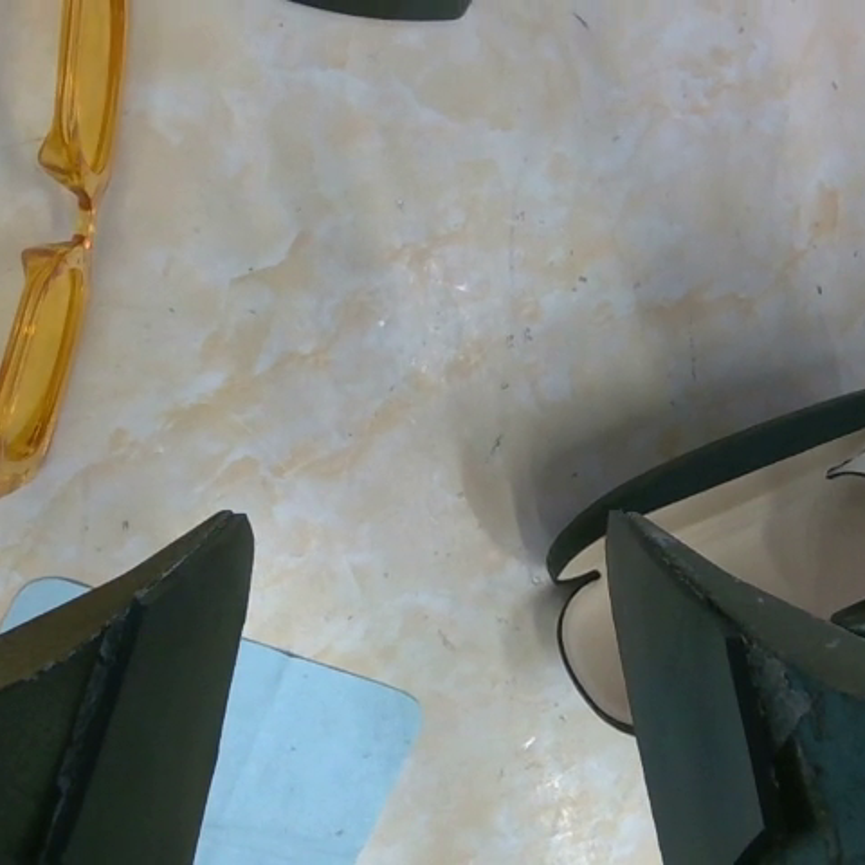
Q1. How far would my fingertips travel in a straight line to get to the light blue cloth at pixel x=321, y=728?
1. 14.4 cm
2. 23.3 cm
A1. 1. 14.4 cm

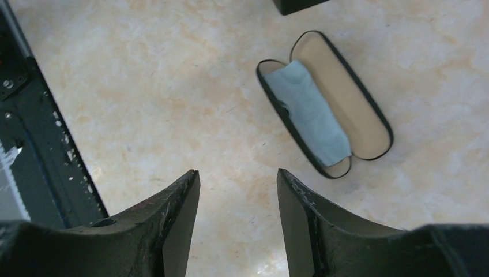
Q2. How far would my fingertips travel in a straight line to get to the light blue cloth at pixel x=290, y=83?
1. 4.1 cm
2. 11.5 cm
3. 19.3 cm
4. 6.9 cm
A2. 3. 19.3 cm

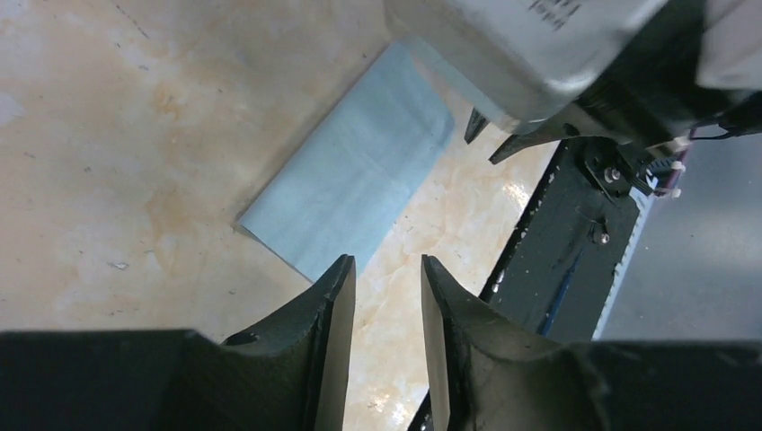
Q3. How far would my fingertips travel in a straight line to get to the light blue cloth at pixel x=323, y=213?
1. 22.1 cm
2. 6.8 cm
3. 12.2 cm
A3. 2. 6.8 cm

